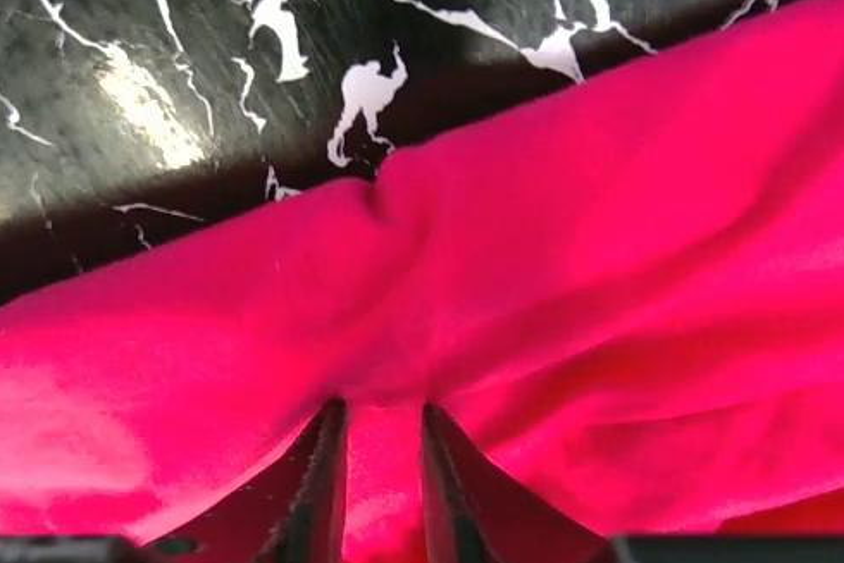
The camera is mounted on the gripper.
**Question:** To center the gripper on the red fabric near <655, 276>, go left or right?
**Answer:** It's right for the red fabric near <655, 276>.

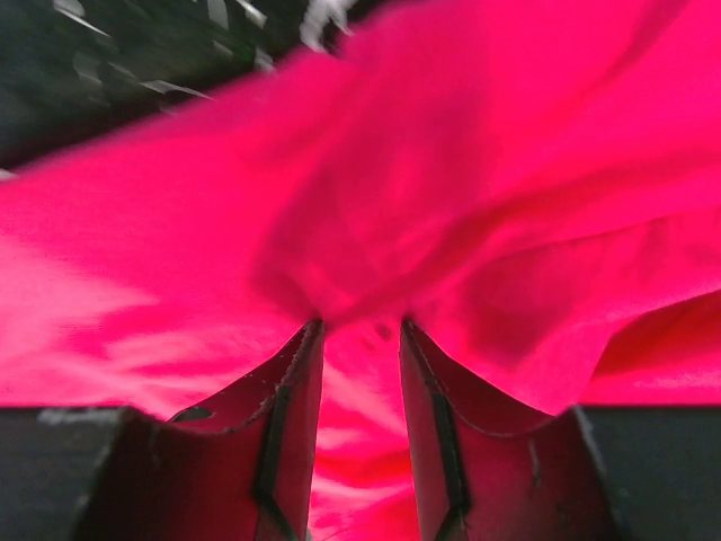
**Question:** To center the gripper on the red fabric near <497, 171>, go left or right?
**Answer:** It's right for the red fabric near <497, 171>.

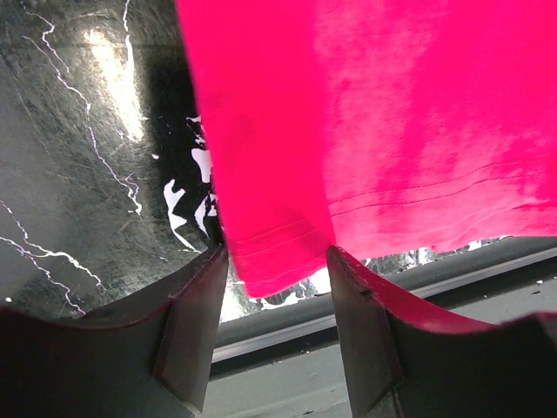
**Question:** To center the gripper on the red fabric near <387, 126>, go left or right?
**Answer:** It's right for the red fabric near <387, 126>.

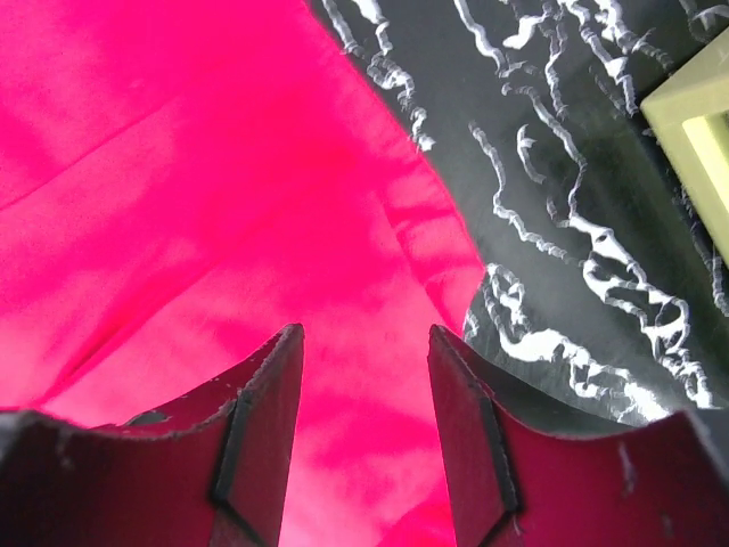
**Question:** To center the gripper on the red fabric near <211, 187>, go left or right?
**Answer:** It's left for the red fabric near <211, 187>.

